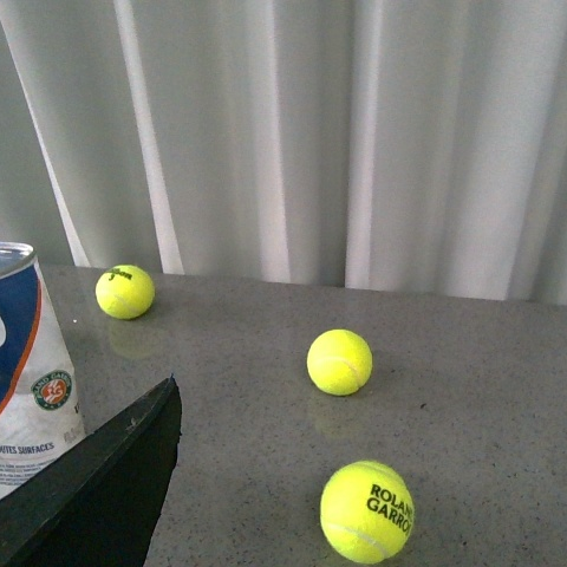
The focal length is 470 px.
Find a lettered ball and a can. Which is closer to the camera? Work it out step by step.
Lettered ball: pixel (124, 289), depth ≈ 57.5 cm
Can: pixel (17, 412), depth ≈ 29.9 cm
Comparison: 29.9 < 57.5
Answer: can
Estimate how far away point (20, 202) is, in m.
0.71
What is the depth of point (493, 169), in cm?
58.6
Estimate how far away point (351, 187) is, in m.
0.63
